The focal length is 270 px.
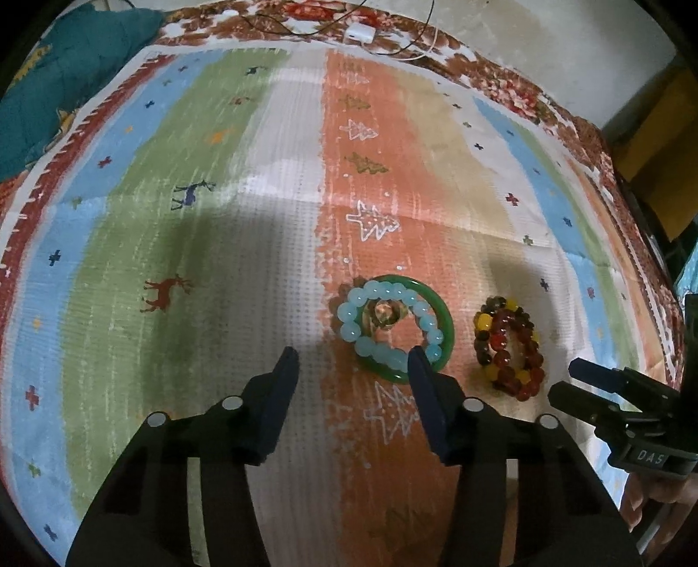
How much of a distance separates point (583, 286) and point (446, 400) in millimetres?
342

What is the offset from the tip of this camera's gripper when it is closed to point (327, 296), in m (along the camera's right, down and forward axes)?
(-0.016, -0.030, 0.037)

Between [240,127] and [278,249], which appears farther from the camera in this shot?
[240,127]

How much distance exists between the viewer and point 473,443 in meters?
0.061

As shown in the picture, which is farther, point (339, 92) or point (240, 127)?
point (339, 92)

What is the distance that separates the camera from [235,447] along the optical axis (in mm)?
60

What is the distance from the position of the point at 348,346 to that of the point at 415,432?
0.068m

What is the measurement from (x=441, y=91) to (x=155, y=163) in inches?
19.00

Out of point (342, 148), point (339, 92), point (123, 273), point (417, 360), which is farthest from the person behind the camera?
point (339, 92)

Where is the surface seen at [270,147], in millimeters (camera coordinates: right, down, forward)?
(-74, -126, 208)

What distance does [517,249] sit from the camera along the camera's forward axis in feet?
0.803

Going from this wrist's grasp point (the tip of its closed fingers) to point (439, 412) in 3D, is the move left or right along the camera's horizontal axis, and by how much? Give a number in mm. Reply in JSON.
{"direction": "right", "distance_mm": 28}

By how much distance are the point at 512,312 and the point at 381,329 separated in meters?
0.126

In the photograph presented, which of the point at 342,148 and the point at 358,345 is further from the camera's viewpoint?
the point at 342,148

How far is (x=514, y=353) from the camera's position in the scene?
7.47 inches

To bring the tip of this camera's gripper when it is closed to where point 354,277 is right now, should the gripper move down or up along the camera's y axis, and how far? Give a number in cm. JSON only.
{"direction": "up", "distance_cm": 4.2}

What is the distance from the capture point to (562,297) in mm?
237

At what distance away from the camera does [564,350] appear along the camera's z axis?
210mm

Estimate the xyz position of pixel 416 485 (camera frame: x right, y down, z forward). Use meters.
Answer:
(0.038, 0.120, 0.128)

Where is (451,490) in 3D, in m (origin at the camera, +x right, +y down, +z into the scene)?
(0.064, 0.133, 0.130)

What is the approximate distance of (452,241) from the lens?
22.0cm

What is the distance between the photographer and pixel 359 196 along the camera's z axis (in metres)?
0.209

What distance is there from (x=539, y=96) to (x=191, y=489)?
1.189 meters

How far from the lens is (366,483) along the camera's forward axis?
0.123m

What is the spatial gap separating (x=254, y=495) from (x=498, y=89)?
91.2cm

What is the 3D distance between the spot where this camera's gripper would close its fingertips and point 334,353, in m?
0.026

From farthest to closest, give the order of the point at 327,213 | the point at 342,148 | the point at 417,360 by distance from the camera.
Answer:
the point at 342,148 > the point at 327,213 > the point at 417,360
